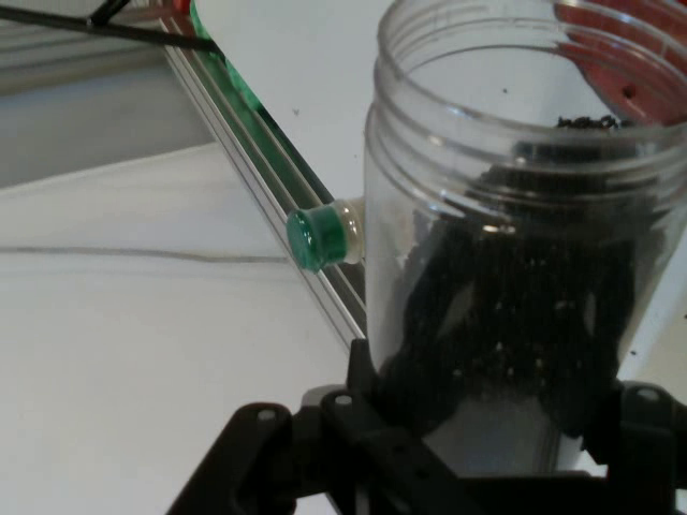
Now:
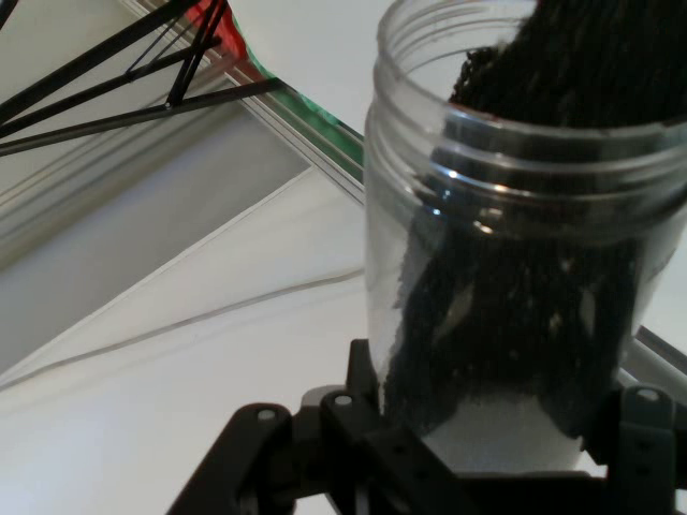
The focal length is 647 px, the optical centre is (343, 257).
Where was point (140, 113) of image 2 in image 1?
[55, 18]
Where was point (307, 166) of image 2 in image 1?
[211, 141]
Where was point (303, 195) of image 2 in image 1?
[197, 167]
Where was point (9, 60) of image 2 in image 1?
out of view
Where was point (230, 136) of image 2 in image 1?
[141, 83]
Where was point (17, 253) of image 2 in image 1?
out of view
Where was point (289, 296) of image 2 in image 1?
[147, 260]
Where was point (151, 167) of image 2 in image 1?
[46, 82]
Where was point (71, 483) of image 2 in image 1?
out of view
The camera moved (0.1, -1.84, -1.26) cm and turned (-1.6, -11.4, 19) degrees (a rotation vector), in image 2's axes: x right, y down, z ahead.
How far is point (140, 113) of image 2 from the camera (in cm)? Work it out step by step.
Match in image 1: (55, 18)
Lens distortion: small
Without the rotation = (55, 18) rotated by (1.6, 11.4, -19) degrees = (136, 96)
Disparity in y = 96 - 113 = -17 px
Pixels from centre = 96 - 257 = -161 px
Depth = (focal length × move down - pixels from centre × move ahead) / disparity = (647 × (-1.84) - (-161) × (-1.26)) / (-17) = (-1190.48 - 202.86) / (-17) = -1393.34 / (-17) = 82.0 cm
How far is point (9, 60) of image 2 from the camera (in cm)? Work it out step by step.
Match in image 1: out of view, so can't triangulate
Depth ≈ 114.5 cm
